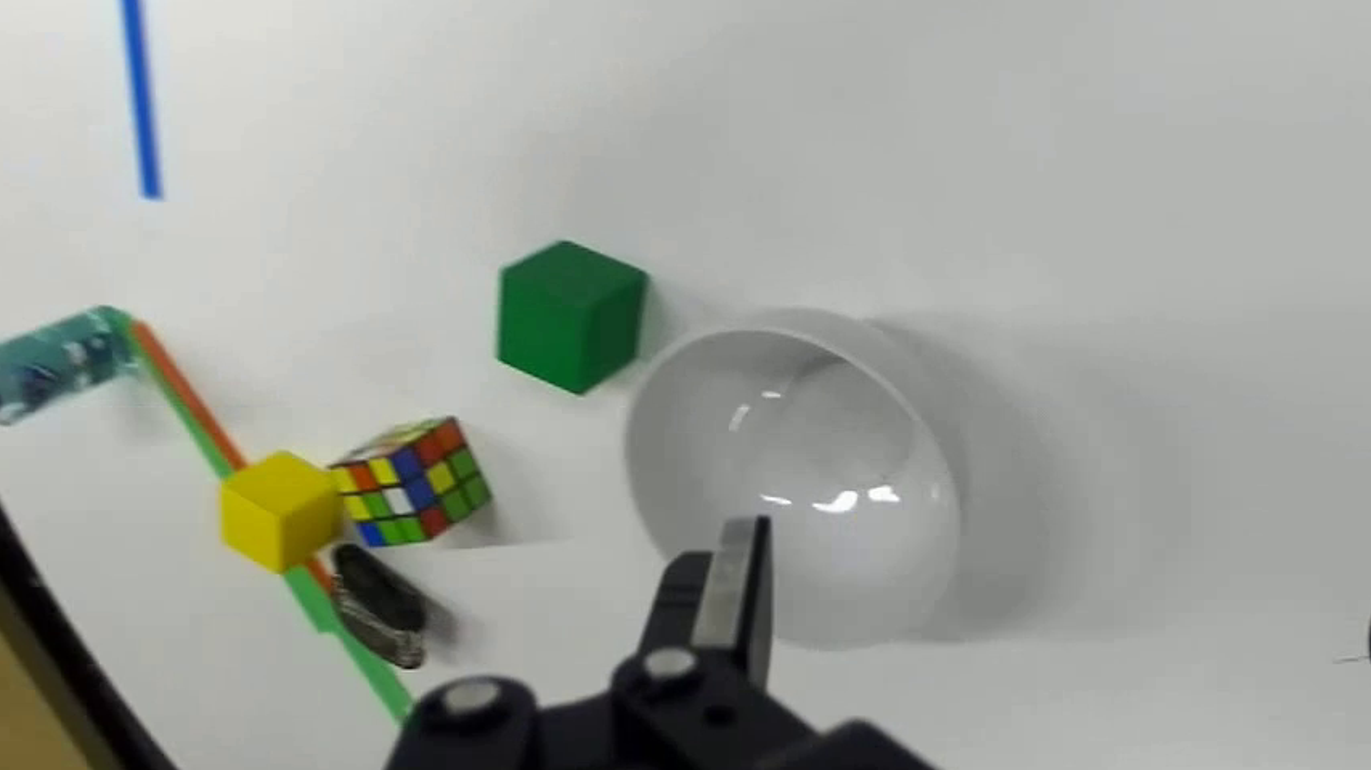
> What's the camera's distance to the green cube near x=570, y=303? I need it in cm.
49.6cm
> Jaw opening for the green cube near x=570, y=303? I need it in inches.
2.7in
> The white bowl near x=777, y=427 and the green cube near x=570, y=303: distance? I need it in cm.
11.8cm
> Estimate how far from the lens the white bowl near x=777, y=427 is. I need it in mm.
547mm
